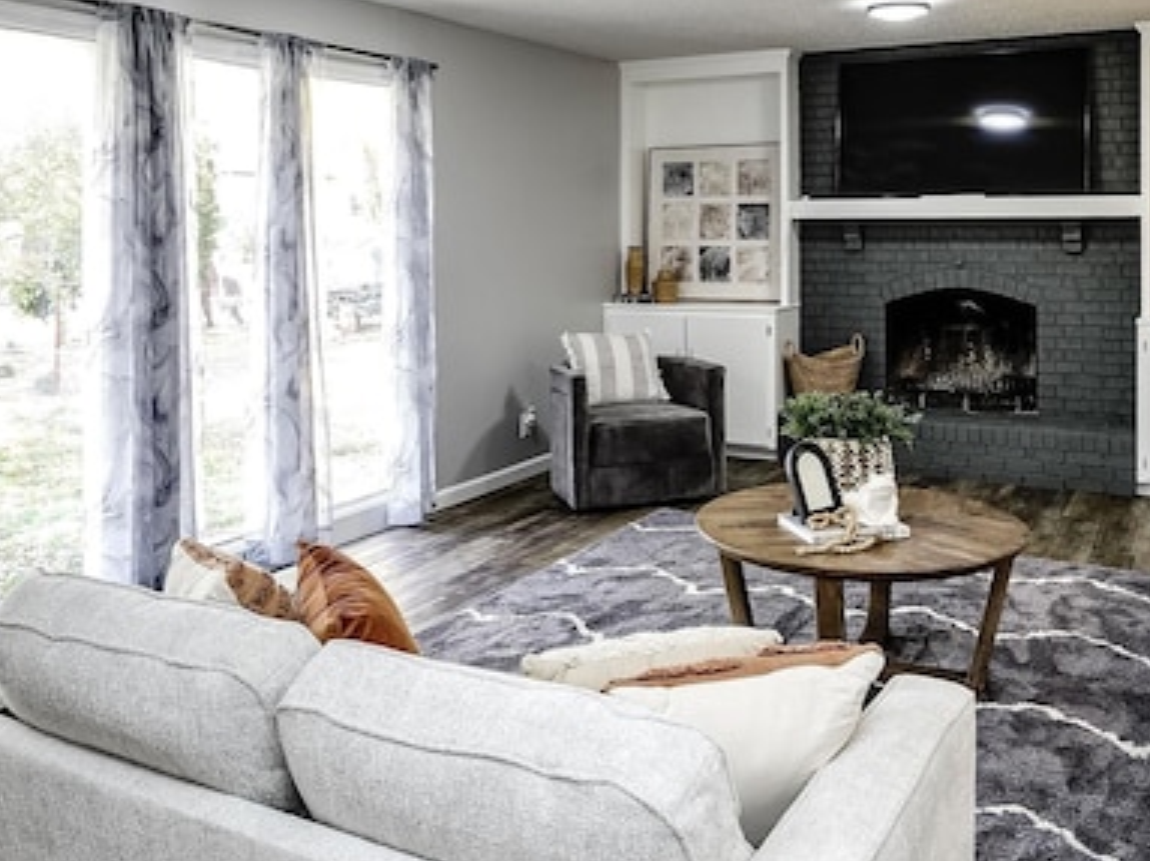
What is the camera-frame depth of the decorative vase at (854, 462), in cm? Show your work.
Edges: (817, 444), (893, 444)
Physical size across the line of sight ≈ 23.1 cm
Size in pixels = 893 - 817 = 76 px
Focal length ≈ 1230 px
Distance = focal length · physical size / size in pixels = 1230 · 23.1 / 76 = 373.9 cm
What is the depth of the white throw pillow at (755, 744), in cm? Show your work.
Edges: (735, 795), (883, 658)
Physical size across the line of sight ≈ 26.3 cm
Size in pixels = √((883 - 735)² + (795 - 658)²) = 202 px
Distance = focal length · physical size / size in pixels = 1230 · 26.3 / 202 = 160.1 cm
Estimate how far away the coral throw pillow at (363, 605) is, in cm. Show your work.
Edges: (296, 618), (405, 618)
Physical size across the line of sight ≈ 17.5 cm
Size in pixels = 405 - 296 = 109 px
Distance = focal length · physical size / size in pixels = 1230 · 17.5 / 109 = 197.5 cm
